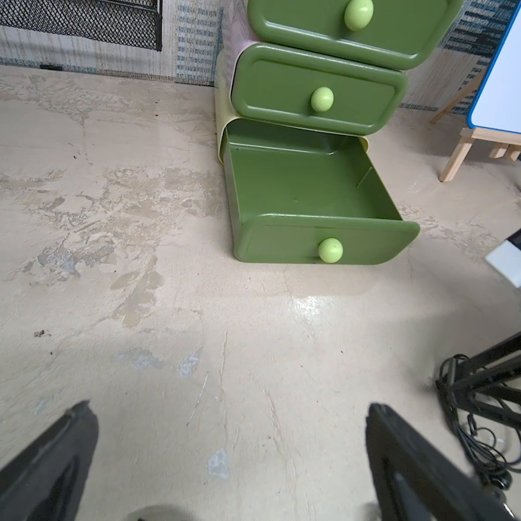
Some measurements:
How far to the left or right of where the gripper is pointing is the round light-green knob at (330, 250)?
Options: 9.6 cm left | 9.6 cm right
9.6 cm right
